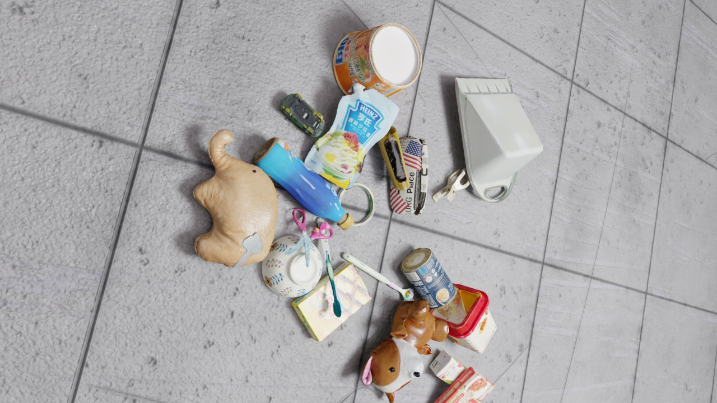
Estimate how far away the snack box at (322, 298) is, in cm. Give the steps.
Edges: (303, 325), (362, 278)
Physical size: about 14.4 cm
Apparent size = sqrt((362 - 303)^2 + (325 - 278)^2) = 75 px
Focal length: about 510 px
Distance from the camera = focal length * physical size / apparent size = 510 * 14.4 / 75 = 97.9 cm
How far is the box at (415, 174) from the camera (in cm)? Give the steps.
Edges: (412, 136), (405, 214)
Physical size: about 16.1 cm
Apparent size = sqrt((412 - 405)^2 + (214 - 136)^2) = 78 px
Distance from the camera = focal length * physical size / apparent size = 510 * 16.1 / 78 = 105.3 cm
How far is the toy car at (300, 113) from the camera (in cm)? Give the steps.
Edges: (284, 98), (322, 133)
Physical size: about 9.5 cm
Apparent size = sqrt((322 - 284)^2 + (133 - 98)^2) = 52 px
Distance from the camera = focal length * physical size / apparent size = 510 * 9.5 / 52 = 93.2 cm
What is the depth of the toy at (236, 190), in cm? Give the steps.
Edges: (227, 129), (226, 266)
Physical size: about 22.8 cm
Apparent size = sqrt((227 - 226)^2 + (266 - 129)^2) = 137 px
Distance from the camera = focal length * physical size / apparent size = 510 * 22.8 / 137 = 84.9 cm
